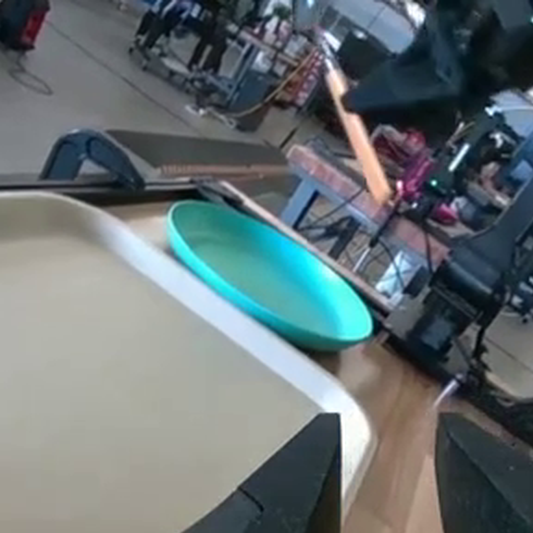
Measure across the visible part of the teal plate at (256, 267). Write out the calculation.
Actual span ≈ 24.5 cm
Edge pixels: (170, 210), (364, 339)
Apparent span = √((364 - 170)² + (339 - 210)²) = 233 px
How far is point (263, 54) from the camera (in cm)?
481.8
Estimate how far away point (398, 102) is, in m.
0.396
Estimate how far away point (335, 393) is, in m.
0.523
